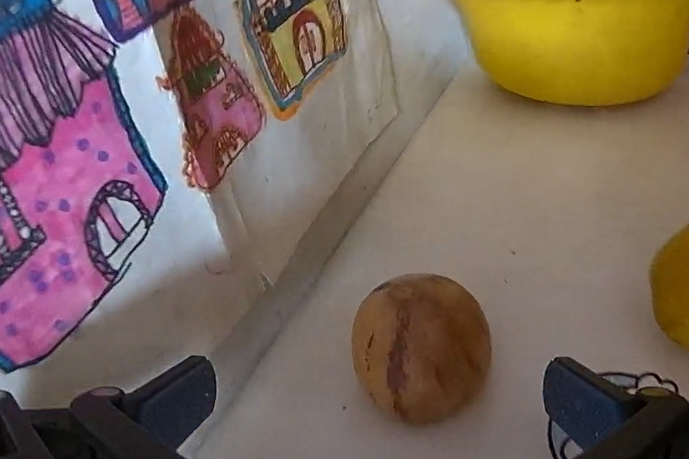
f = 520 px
> Which half, top or bottom, does the yellow bowl near [573, 48] occupy after the frame is given a three-quarter turn anticlockwise?
A. top B. bottom
B
> If the photo were flipped vertically, which side would the yellow bowl near [573, 48] be on, left or right?
A. right B. left
A
